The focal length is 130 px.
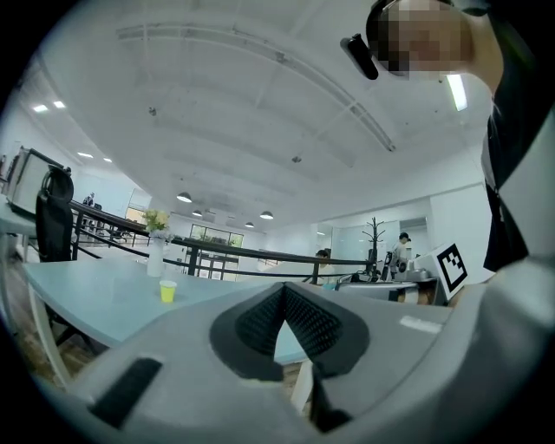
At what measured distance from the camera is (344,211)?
11.081 ft

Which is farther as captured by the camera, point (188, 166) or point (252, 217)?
point (252, 217)

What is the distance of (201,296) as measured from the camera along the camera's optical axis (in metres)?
0.560

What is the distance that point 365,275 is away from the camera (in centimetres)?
101.3

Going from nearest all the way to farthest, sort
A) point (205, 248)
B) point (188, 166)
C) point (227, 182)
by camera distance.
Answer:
point (205, 248) → point (188, 166) → point (227, 182)

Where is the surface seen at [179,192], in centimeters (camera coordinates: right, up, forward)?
(-451.8, 125.4, 489.6)

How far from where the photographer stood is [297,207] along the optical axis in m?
5.355

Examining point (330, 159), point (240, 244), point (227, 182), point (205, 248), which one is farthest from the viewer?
point (240, 244)

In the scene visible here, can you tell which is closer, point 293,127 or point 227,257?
point 293,127

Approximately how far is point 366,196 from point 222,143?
4.025 metres

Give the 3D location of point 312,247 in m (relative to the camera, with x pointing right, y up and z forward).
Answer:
(1.125, -0.973, 4.530)

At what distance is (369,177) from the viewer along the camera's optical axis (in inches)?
109.48

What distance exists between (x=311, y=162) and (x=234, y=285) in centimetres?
370.1

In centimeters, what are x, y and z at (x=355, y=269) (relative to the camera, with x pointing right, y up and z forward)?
(251.1, -164.5, 389.5)

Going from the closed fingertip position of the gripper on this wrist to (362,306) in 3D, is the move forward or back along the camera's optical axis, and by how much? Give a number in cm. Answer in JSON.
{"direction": "back", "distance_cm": 5.2}

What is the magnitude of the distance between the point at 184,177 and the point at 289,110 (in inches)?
178.24

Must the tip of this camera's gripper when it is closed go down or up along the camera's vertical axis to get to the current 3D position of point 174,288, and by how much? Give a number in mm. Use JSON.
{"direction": "down", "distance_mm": 232}

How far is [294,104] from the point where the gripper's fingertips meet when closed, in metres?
2.970

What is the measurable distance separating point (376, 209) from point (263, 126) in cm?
323.4

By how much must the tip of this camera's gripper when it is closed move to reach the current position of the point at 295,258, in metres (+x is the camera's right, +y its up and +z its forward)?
(0.161, -0.401, 1.390)

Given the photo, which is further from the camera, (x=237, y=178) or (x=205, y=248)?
(x=237, y=178)

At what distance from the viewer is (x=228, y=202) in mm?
6003

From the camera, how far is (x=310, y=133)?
2656 mm

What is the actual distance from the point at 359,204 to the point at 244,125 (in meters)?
3.382

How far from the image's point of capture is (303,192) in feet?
16.872

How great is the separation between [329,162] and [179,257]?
812.8 centimetres

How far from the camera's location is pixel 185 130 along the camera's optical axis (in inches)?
103.35
